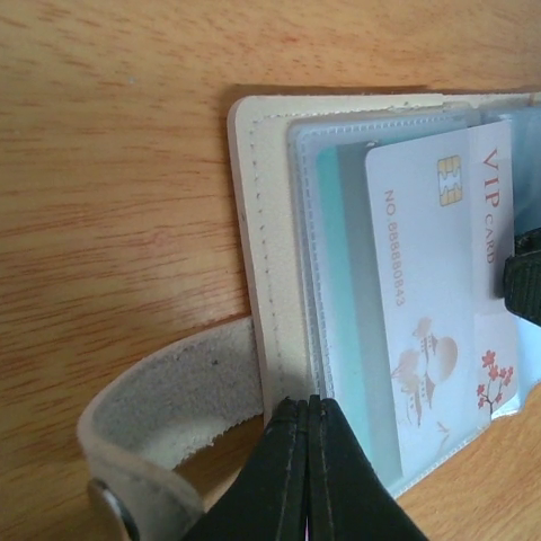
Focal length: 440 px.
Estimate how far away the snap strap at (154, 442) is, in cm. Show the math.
Real size: about 2.9 cm
Edges: (86, 458), (241, 422)
Apparent size = sqrt((241 - 86)^2 + (458 - 422)^2) = 159 px
Depth = focal length * real size / apparent size = 440 * 2.9 / 159 = 8.0 cm
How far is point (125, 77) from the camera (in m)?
0.069
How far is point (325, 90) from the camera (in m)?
0.091
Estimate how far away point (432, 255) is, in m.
0.109
